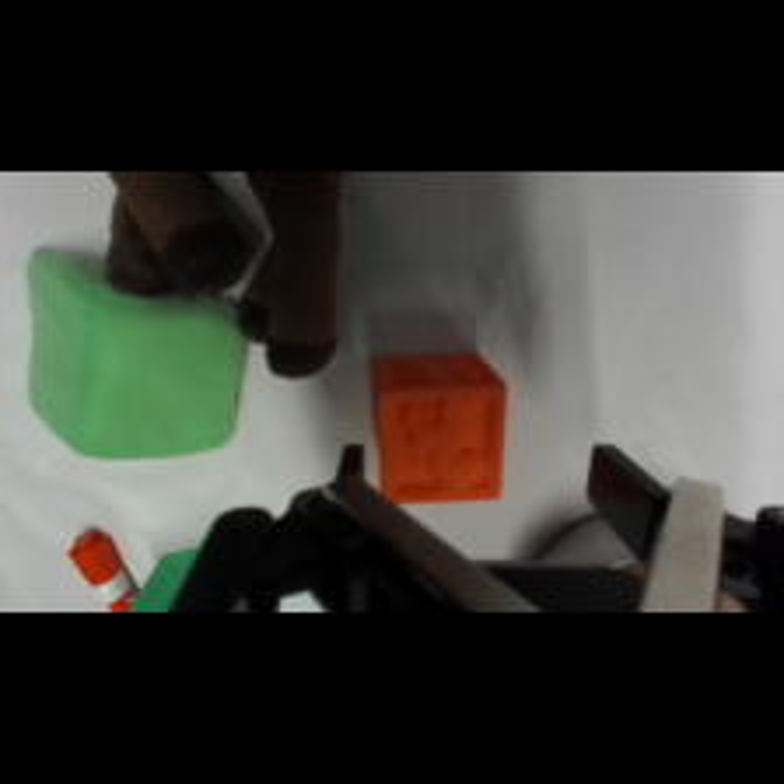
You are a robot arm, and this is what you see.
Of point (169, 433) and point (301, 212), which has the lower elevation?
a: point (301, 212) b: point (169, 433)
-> b
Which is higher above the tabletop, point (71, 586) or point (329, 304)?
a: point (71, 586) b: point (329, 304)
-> b
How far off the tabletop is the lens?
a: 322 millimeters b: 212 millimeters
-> b
